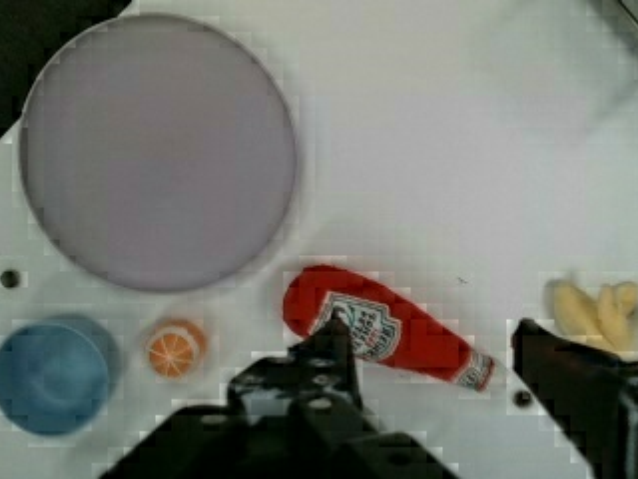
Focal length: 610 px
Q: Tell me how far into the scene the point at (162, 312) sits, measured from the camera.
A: Roughly 56.5 centimeters
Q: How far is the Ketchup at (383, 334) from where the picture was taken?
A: Roughly 54.1 centimeters
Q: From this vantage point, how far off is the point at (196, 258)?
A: Roughly 56.6 centimeters
